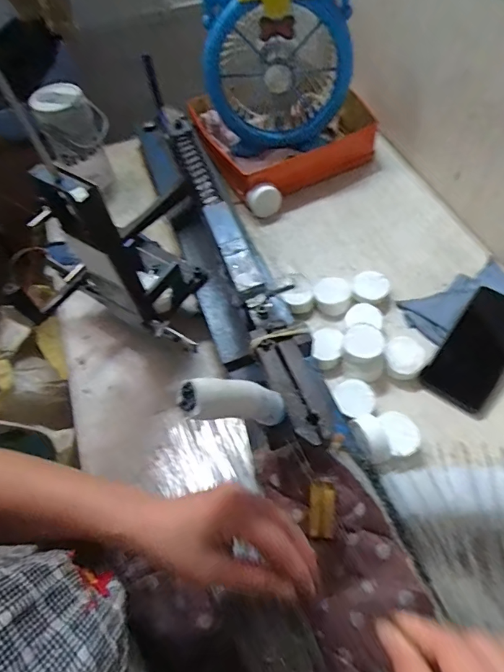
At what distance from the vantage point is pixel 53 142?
0.654 meters

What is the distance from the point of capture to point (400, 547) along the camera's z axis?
377 mm

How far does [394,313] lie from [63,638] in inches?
19.37

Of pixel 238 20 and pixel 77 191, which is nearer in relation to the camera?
pixel 77 191

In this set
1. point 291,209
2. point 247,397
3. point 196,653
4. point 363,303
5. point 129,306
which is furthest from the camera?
point 291,209

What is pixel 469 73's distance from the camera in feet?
1.848

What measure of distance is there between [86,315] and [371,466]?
1.440 feet

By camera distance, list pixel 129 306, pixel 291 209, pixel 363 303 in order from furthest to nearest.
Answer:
pixel 291 209 → pixel 363 303 → pixel 129 306

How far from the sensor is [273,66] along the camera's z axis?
2.172 ft

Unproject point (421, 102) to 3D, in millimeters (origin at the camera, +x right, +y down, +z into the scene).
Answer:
(263, -362, 664)

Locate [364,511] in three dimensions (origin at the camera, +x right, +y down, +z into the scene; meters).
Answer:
(0.104, 0.162, 0.397)

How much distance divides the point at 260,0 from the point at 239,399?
62.1 cm

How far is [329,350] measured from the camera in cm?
53.3

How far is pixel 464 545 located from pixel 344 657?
14.6 cm

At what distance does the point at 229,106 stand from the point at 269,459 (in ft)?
1.947

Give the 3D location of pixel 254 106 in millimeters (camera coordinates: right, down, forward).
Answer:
(5, -408, 764)

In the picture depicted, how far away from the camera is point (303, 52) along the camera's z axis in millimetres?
671

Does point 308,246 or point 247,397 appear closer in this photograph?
point 247,397

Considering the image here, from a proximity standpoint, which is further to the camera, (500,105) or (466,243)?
(466,243)

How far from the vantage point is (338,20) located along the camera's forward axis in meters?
0.636

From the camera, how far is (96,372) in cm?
57.4

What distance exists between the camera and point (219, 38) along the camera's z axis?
2.139 feet

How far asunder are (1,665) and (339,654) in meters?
0.255
